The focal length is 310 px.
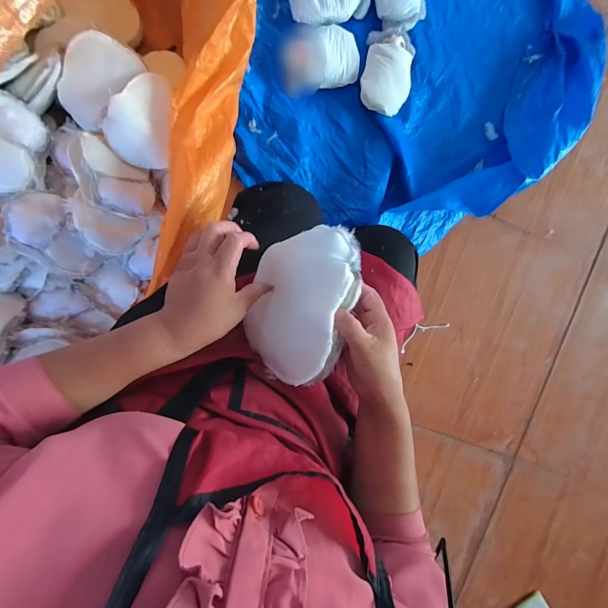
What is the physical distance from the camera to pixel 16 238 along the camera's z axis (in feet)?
1.909

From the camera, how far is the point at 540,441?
0.882 metres

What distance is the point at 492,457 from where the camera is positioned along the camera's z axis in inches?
34.64

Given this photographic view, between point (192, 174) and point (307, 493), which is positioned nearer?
point (307, 493)

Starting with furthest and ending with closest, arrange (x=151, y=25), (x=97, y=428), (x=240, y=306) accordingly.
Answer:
(x=151, y=25)
(x=240, y=306)
(x=97, y=428)

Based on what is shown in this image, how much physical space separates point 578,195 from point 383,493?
3.100ft

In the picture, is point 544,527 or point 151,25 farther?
point 544,527

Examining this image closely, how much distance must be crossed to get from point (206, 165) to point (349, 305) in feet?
1.419

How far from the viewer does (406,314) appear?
44.4 cm

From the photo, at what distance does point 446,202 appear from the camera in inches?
27.47

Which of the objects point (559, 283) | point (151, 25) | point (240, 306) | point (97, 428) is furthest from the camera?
point (559, 283)

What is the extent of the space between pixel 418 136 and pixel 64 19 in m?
0.823

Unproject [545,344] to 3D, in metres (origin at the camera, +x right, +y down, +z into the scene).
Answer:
(0.673, 0.114, 0.877)

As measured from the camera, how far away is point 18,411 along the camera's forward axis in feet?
0.868

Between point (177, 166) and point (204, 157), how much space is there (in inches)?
2.18

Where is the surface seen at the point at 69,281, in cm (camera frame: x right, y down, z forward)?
(-49.4, -4.7, 66.1)

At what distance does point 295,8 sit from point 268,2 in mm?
69

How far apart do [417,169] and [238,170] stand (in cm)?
44.9

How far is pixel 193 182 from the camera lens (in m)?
0.575

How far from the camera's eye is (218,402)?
33.9 cm

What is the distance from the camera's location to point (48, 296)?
0.641m

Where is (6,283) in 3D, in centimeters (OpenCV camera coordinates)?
(-57.5, -3.9, 60.8)

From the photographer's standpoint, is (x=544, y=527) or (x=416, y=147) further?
(x=544, y=527)
